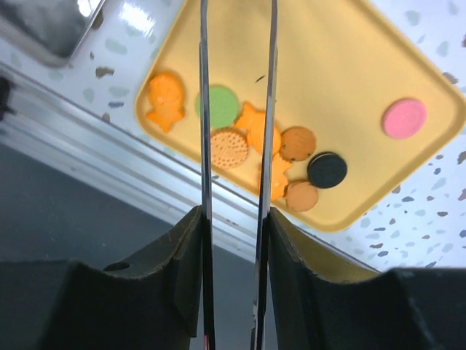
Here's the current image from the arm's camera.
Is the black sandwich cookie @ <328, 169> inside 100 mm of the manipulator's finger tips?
No.
